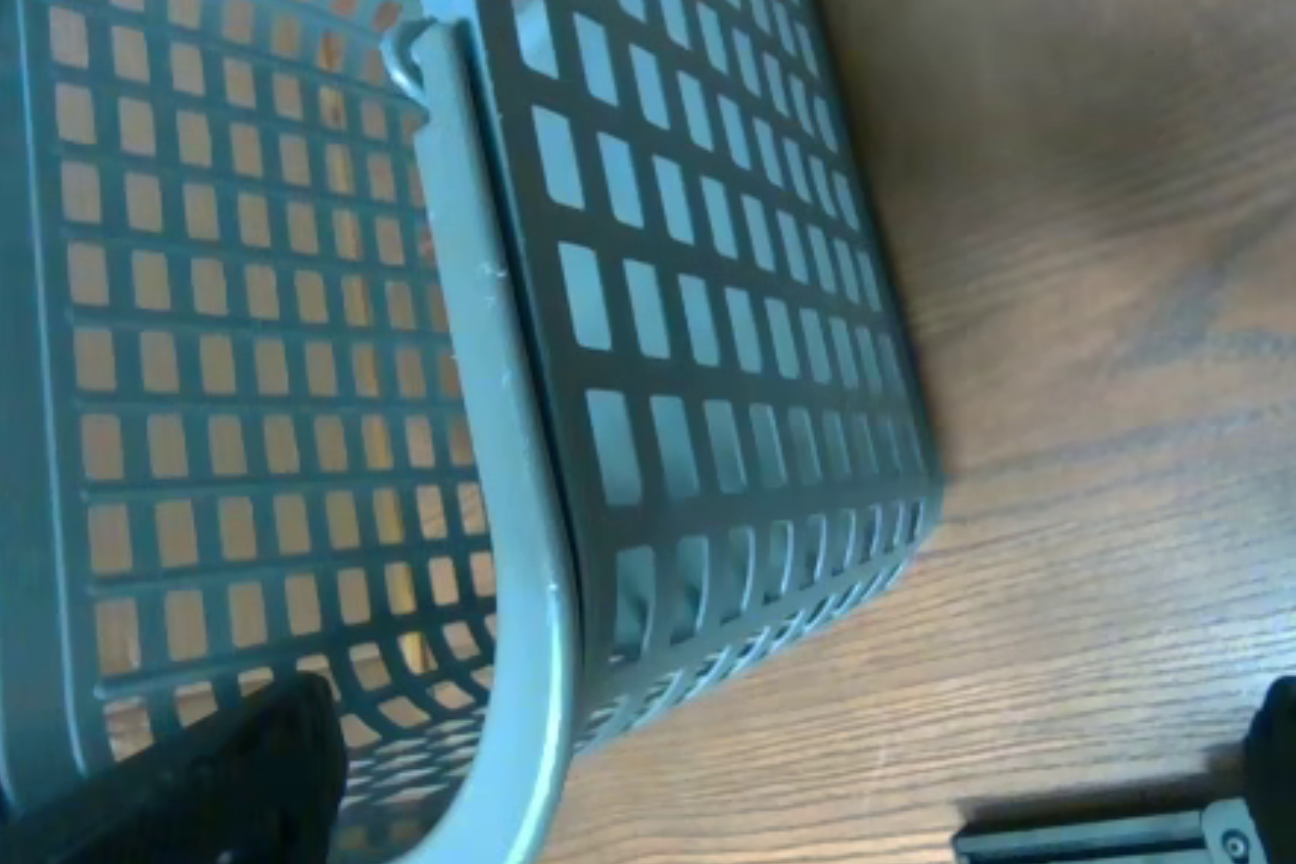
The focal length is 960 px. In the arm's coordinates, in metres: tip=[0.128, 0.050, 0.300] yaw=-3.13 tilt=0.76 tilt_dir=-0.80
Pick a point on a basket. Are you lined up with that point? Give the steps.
Basket: pixel (442, 424)
Where the gripper would land if lowered vertically: (1238, 535)
Gap right in the picture ≈ -0.311 m
Gap up in the picture ≈ 0.039 m
Picture right, in the arm's axes = (cos(yaw), sin(yaw)) = (cos(-3.13), sin(-3.13)) = (-1.000, -0.012)
Picture up, in the arm's axes = (-sin(yaw), cos(yaw)) = (0.012, -1.000)
Move = gap right · picture right + gap up · picture up = -0.311 · (-1.000, -0.012) + 0.039 · (0.012, -1.000) = (0.311, -0.035) m
Target = tip + move = (0.128, 0.050) + (0.311, -0.035) = (0.439, 0.015) m
Length of the move = √(0.311² + (-0.035)²) = 0.313 m
Lined up (within 0.02 m)? 0.313 ≥ 0.02, so no
